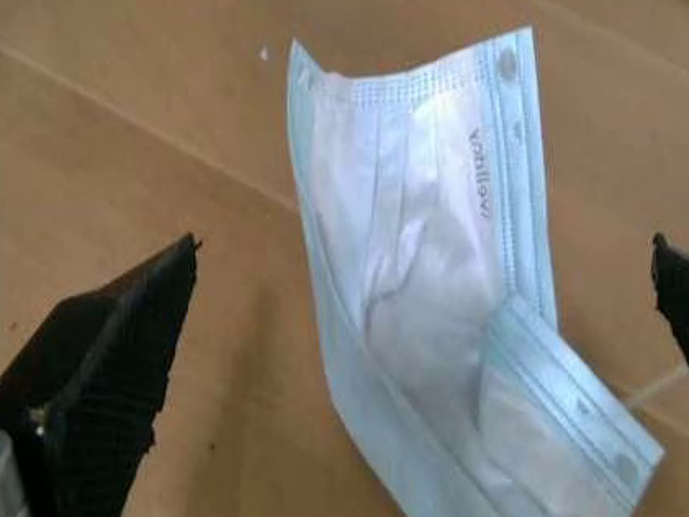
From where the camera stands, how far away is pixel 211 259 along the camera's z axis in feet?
0.649

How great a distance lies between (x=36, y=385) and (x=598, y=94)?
0.249 meters

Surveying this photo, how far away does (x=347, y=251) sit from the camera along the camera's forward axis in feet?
0.605

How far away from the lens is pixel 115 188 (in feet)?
0.670

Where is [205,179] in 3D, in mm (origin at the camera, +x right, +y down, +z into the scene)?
(-54, -23, 210)

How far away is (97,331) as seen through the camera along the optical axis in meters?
0.087

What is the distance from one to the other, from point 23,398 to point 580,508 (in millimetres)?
154

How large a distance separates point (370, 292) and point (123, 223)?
0.094 m

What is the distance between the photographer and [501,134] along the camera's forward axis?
19.0 centimetres

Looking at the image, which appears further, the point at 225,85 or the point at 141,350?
the point at 225,85

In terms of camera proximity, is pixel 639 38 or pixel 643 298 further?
pixel 639 38

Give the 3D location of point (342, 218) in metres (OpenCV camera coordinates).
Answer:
(0.000, -0.011, 0.188)

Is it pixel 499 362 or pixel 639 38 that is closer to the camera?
pixel 499 362

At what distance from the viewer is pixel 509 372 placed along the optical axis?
17.6 cm

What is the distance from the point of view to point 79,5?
0.235 m

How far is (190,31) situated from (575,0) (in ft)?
0.636

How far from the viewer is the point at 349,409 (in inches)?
6.72

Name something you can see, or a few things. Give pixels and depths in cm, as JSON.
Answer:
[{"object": "folded pale-blue face mask", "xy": [444, 344], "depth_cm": 17.8}]
